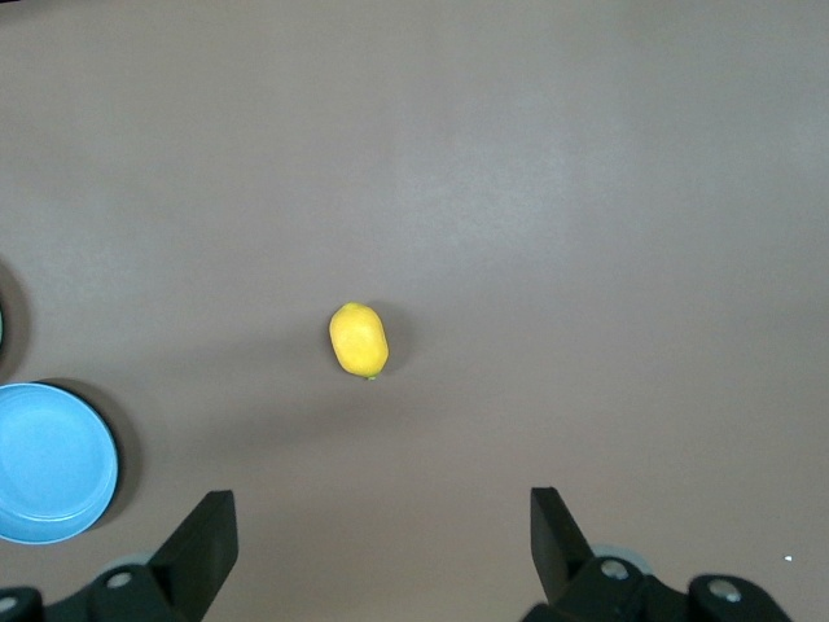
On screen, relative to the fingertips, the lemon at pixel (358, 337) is higher.
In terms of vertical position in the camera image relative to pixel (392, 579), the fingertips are further up.
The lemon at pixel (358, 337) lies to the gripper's left.
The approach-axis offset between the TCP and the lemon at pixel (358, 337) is 38.2 centimeters.
